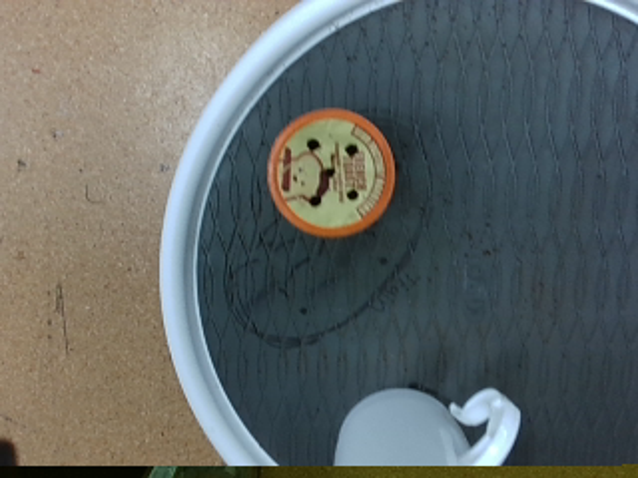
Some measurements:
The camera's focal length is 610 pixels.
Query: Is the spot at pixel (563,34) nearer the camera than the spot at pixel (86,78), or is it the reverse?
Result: The spot at pixel (563,34).
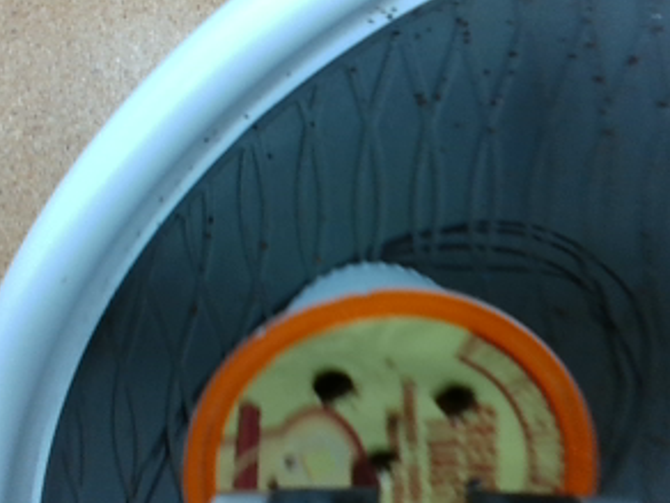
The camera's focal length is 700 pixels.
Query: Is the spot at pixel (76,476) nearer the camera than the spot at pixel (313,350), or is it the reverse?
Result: The spot at pixel (313,350).
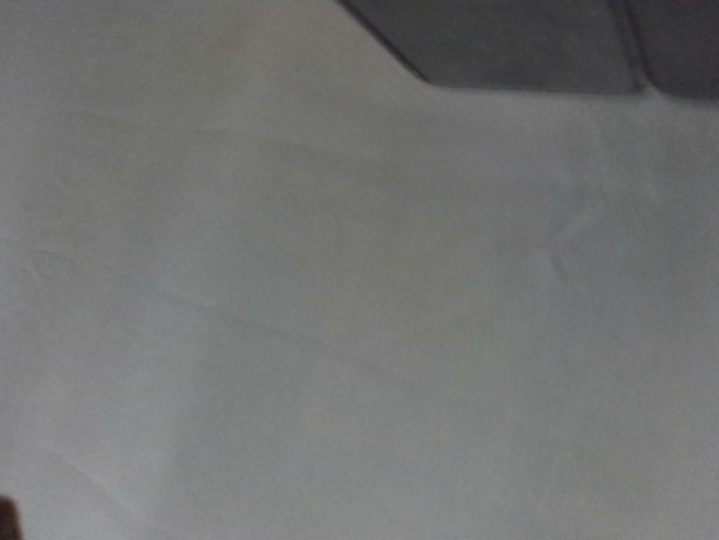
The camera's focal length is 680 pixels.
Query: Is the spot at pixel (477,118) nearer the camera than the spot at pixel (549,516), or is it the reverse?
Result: The spot at pixel (549,516).
